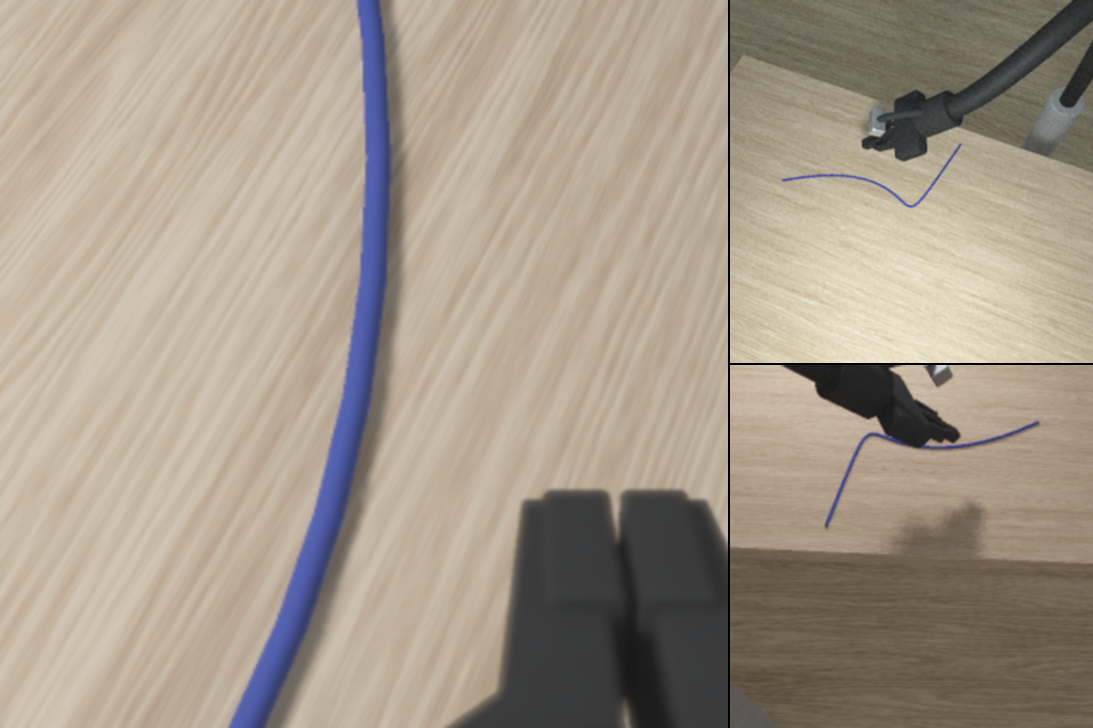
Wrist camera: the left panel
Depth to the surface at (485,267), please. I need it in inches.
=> 8.8
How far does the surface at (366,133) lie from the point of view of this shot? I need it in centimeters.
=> 23.7
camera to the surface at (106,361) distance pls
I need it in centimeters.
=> 22.1
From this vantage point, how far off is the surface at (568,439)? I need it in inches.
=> 8.0
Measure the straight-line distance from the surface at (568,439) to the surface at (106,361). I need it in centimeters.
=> 10.0
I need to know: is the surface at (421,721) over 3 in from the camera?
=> Yes.
